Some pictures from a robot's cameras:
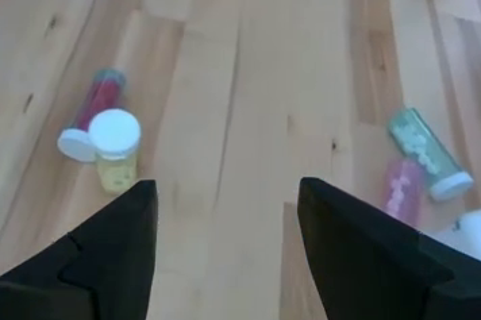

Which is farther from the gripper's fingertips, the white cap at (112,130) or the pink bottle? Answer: pink bottle
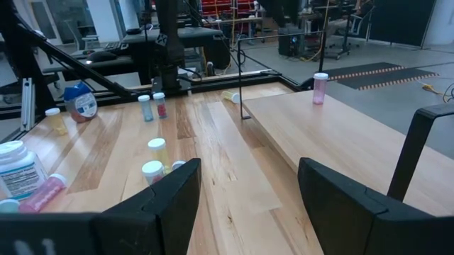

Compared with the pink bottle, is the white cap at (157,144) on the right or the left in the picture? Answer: right
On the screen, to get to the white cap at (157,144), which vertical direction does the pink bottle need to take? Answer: up
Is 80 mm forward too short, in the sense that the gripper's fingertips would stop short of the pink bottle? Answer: Yes
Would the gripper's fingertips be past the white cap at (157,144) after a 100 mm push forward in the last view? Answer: No
